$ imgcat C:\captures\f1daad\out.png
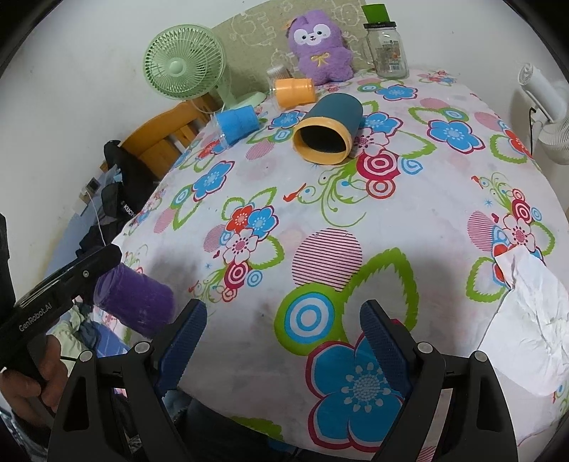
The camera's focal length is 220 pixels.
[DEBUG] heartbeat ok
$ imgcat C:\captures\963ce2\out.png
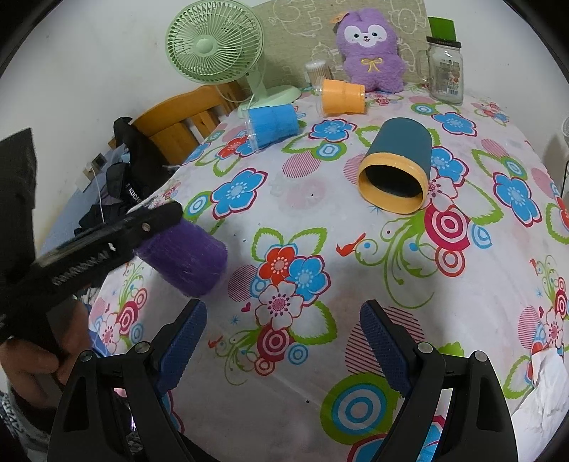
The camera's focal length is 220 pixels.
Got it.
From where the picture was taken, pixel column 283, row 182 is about 26.5 centimeters away.
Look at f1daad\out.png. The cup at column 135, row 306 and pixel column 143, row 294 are 1.4 centimeters apart.
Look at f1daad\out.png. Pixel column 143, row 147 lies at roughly 79.9 centimeters from the camera.
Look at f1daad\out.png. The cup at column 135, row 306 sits 16.6 centimeters from the camera.
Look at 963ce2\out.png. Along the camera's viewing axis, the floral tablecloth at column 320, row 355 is 14.3 centimeters out.
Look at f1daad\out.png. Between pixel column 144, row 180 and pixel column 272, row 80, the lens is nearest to pixel column 272, row 80.
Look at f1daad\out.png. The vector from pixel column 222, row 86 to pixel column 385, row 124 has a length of 46.7 centimeters.
